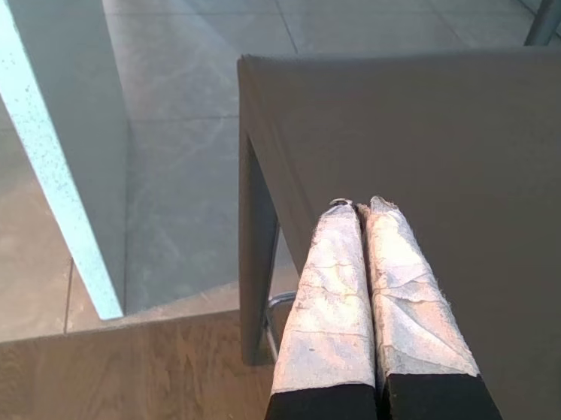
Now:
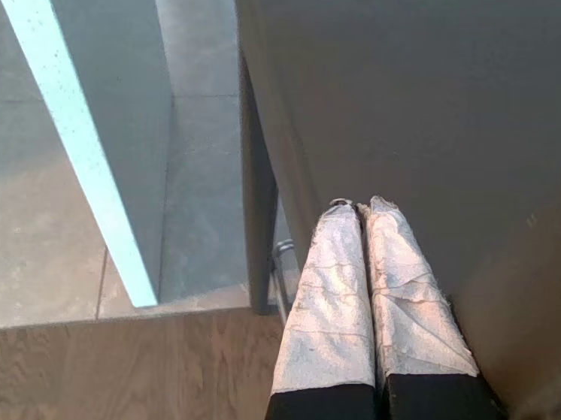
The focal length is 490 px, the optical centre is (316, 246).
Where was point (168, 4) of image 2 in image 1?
[120, 35]
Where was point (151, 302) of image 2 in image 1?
[117, 314]
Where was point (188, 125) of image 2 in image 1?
[145, 148]
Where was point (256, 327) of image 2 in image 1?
[218, 332]
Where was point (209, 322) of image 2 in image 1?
[173, 330]
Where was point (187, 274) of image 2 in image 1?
[150, 287]
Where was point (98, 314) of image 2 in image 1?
[66, 328]
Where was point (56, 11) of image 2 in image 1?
[28, 52]
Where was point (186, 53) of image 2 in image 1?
[140, 81]
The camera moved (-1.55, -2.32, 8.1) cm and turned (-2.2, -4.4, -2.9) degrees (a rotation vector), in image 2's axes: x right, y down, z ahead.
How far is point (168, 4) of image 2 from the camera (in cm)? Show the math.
Match in image 1: (120, 35)
Lens distortion: small
Corrected for the turn = (120, 35) rotated by (2.2, 4.4, 2.9) degrees = (171, 10)
Disparity in y = 10 - 4 = 6 px, too small to triangulate
Estimated depth ~ 151.1 cm
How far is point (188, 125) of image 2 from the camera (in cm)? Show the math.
Match in image 1: (145, 148)
Lens distortion: small
Corrected for the turn = (145, 148) rotated by (2.2, 4.4, 2.9) degrees = (190, 123)
Disparity in x = 190 - 188 = 2 px, too small to triangulate
Estimated depth ~ 116.3 cm
